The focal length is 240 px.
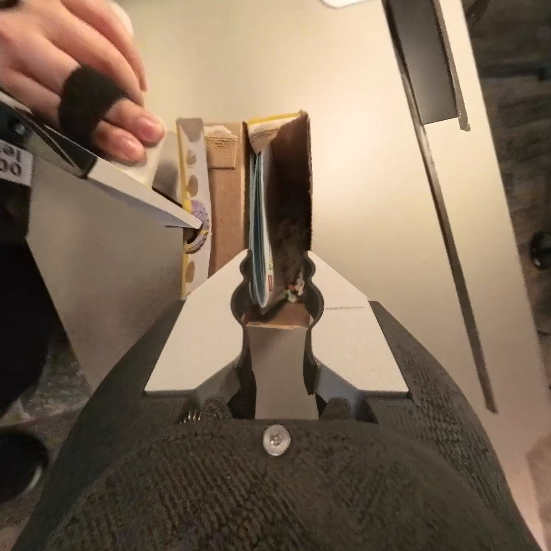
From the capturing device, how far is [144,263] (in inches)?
11.97

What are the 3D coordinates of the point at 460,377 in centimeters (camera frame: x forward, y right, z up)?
(44.2, 34.6, -19.0)

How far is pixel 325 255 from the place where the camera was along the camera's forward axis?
36.9 cm

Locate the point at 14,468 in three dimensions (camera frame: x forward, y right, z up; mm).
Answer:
(843, -907, -669)

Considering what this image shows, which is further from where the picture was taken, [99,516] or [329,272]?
[329,272]

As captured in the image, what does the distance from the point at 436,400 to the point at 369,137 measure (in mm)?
430

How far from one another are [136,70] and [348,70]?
35.1cm

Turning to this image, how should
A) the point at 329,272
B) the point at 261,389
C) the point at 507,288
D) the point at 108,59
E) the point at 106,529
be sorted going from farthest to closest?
the point at 507,288 > the point at 261,389 > the point at 108,59 > the point at 329,272 > the point at 106,529

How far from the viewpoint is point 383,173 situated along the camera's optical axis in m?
0.394

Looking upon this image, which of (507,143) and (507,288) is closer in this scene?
(507,288)

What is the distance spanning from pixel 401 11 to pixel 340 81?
7.15 inches

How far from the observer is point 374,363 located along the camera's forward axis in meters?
0.070

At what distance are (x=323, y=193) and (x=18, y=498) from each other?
1473mm

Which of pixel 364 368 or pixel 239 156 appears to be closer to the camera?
pixel 364 368

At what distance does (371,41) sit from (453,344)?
538 millimetres

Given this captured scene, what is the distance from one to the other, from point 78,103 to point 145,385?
6.30 inches

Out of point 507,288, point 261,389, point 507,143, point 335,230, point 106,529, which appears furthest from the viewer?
point 507,143

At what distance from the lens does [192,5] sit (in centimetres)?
31.6

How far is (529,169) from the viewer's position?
1559mm

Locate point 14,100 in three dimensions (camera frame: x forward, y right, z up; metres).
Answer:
(0.140, -0.151, 0.101)

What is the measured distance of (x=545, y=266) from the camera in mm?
1566

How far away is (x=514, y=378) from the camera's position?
479 millimetres

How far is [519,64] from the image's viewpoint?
4.996 feet
